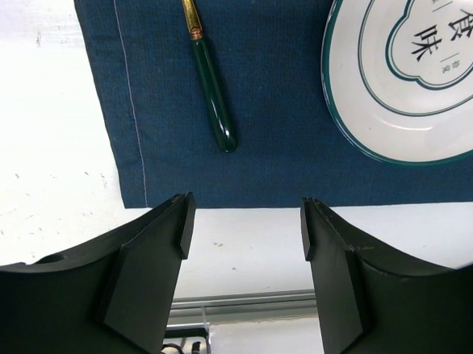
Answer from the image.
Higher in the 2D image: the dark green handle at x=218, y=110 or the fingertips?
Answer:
the dark green handle at x=218, y=110
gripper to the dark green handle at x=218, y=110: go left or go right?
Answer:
left
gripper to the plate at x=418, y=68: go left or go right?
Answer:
right
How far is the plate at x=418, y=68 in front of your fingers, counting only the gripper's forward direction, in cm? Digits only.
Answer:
11.0
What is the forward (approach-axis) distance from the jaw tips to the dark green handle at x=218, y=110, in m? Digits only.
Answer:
0.087
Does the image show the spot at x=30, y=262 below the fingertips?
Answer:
yes
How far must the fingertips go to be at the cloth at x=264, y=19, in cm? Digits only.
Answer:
11.6
